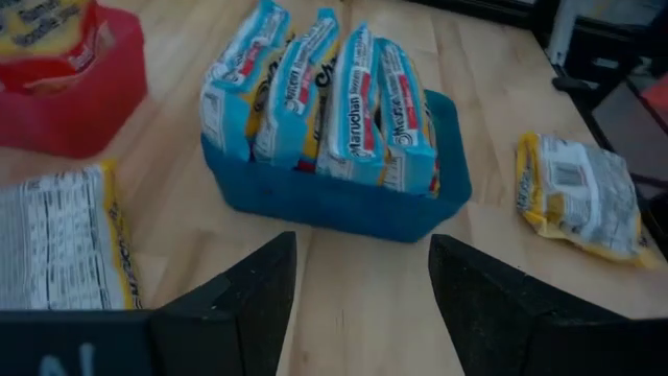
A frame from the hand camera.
| the blue tray near (344, 204) z-depth | 23.6 cm |
| pixel (173, 84) depth estimate | 34.7 cm |
| pixel (136, 208) camera depth | 25.5 cm |
| pixel (283, 289) or pixel (17, 205) farther away | pixel (17, 205) |
| farthest of pixel (463, 101) and pixel (548, 212) | pixel (463, 101) |
| sensor-to-pixel (262, 41) distance | 23.3 cm |
| the blue tray near (344, 204) / pixel (283, 289) distance | 15.1 cm |
| point-to-point distance pixel (463, 101)–pixel (262, 41) | 28.6 cm |
